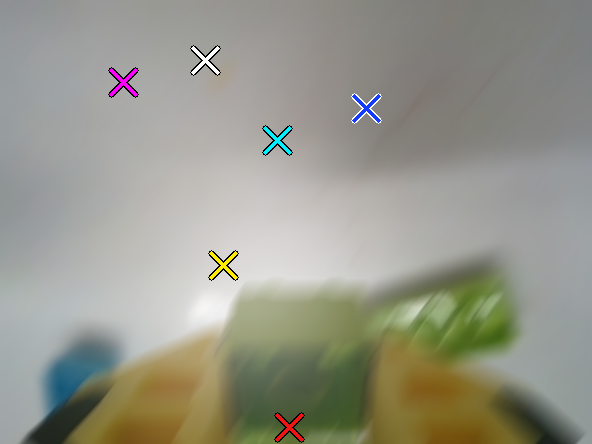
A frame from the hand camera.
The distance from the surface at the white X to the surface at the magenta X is 0.045 m.
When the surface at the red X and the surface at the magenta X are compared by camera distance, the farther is the surface at the magenta X.
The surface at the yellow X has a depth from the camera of 0.191 m.
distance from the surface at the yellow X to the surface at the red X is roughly 0.119 m
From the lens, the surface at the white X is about 0.167 m away.
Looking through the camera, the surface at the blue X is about 0.159 m away.
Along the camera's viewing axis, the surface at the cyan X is 0.170 m out.
